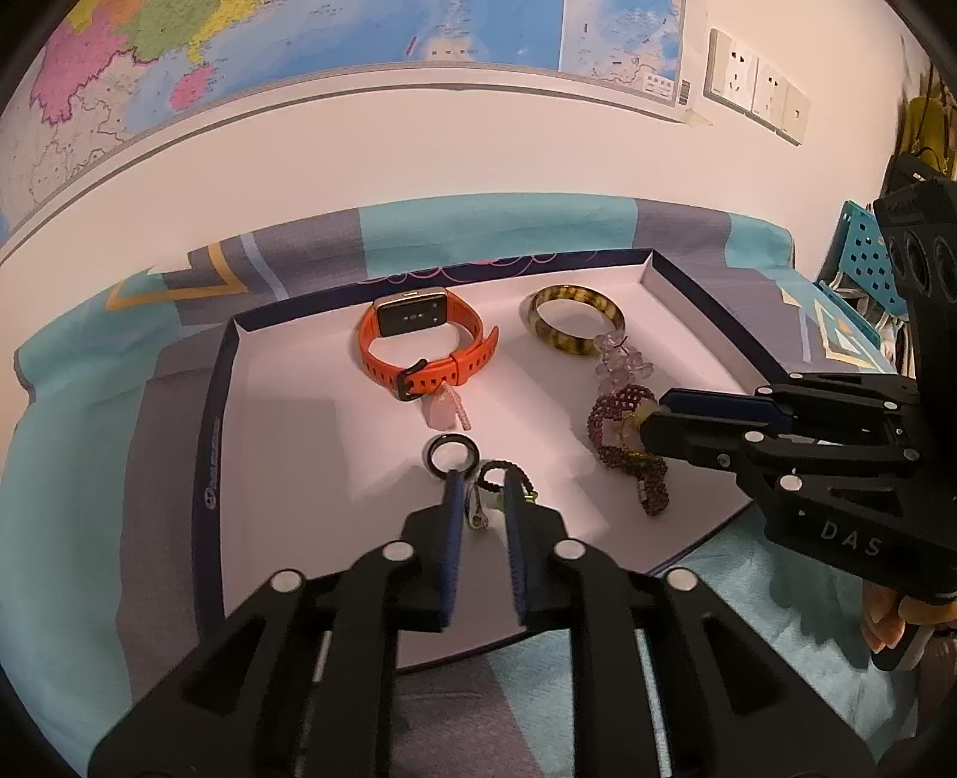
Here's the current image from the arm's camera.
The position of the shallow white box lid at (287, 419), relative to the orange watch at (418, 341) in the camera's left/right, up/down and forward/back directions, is 0.058m to the left, 0.041m down and 0.045m back.
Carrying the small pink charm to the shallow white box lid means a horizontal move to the left in the frame.
